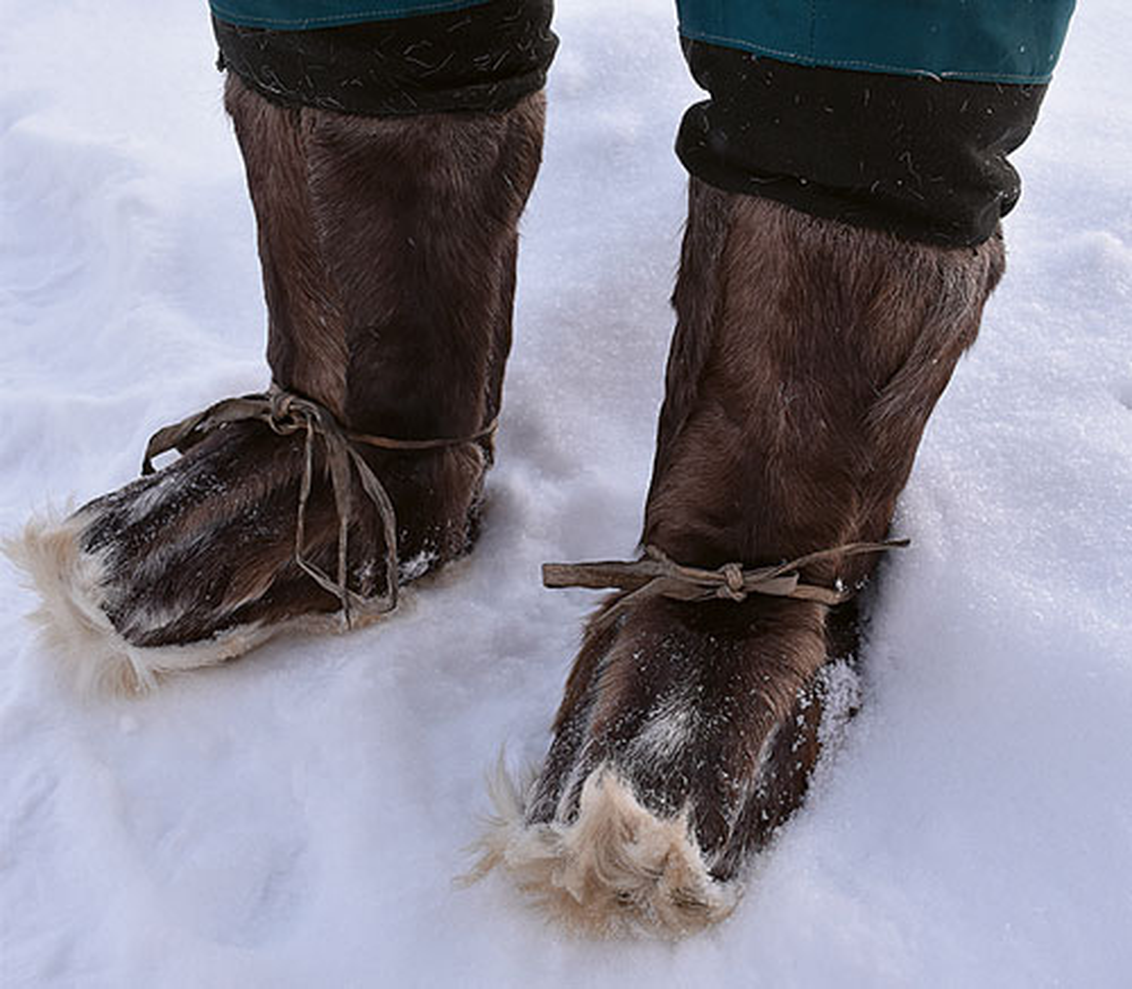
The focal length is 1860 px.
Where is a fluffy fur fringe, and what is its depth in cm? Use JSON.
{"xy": [603, 863], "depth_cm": 84.8}
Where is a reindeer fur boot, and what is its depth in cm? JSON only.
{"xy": [739, 560], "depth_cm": 94.8}
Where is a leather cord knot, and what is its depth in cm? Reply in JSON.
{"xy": [707, 580], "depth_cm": 93.1}
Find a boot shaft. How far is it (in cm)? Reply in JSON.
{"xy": [802, 379], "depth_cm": 89.2}
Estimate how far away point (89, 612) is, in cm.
98.8
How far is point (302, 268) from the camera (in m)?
0.982
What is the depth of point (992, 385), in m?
1.135
